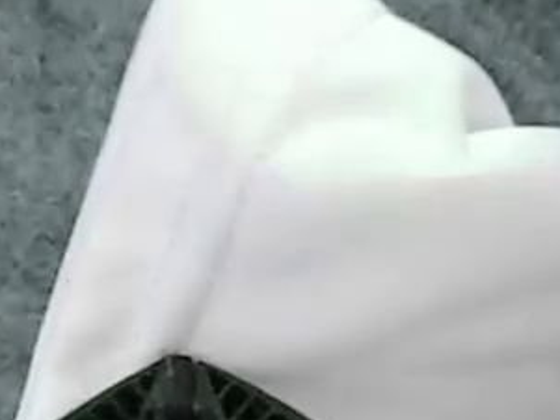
(1) How far away does point (58,249) sit from the point where this was shot?
[A] 8.4cm
[B] 11.9cm
Solution: B
(2) In this picture, how far from the camera is point (309,315)?
[A] 6.3cm
[B] 3.4cm
[C] 11.8cm
Solution: C
(3) How far away from the viewer does point (540,13) sit?
[A] 21.9cm
[B] 12.1cm
Solution: B
(4) What's the spatial distance between point (58,249) and point (268,118)?
[A] 3.6cm
[B] 2.0cm
[C] 6.4cm
[D] 1.1cm
Solution: A
(5) is the camera less than 6cm away from point (497,162)
[A] No
[B] Yes
Solution: A
(6) Quick one: depth of point (227,106)?
[A] 18.1cm
[B] 11.3cm
Solution: B
(7) Give me the direct distance from point (62,270) to point (497,162).
[A] 4.4cm
[B] 6.2cm
[C] 3.2cm
Solution: B
(8) the camera and point (268,118) less than 20cm apart?
[A] No
[B] Yes
Solution: B
